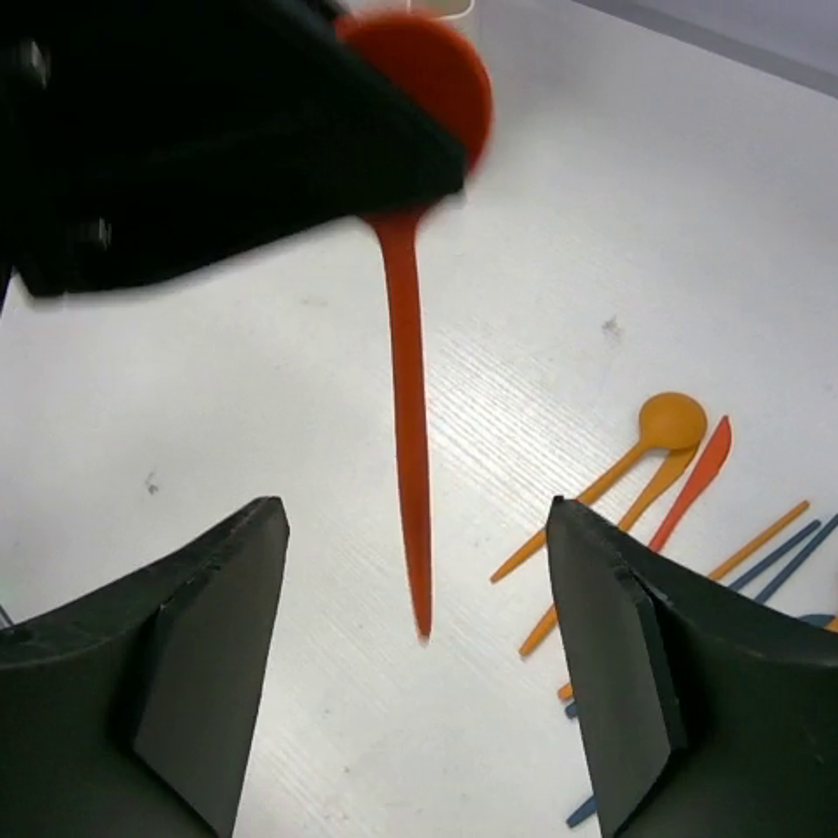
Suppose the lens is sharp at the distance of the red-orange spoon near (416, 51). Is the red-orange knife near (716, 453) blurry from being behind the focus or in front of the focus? behind the focus
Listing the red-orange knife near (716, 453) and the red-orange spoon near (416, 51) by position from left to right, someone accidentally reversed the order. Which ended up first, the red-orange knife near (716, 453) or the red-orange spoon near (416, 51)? the red-orange knife
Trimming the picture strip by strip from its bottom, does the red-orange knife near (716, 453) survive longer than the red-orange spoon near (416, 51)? no
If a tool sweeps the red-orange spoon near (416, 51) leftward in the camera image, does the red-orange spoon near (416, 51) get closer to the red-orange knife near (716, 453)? no
